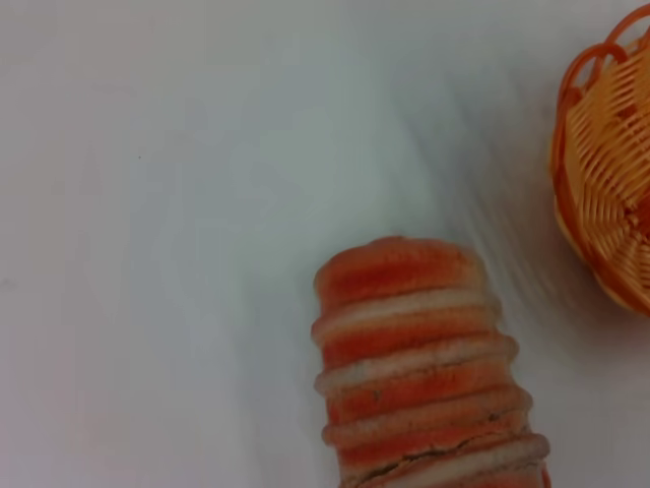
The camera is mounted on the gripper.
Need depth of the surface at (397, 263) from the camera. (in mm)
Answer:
194 mm
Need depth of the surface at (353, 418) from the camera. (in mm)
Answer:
180 mm
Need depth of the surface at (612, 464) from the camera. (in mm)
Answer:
224 mm
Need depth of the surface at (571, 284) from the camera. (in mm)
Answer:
244 mm
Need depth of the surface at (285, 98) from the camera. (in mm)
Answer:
250 mm
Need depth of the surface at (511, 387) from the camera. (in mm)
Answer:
188 mm
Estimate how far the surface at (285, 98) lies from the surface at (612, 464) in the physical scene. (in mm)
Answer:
184 mm
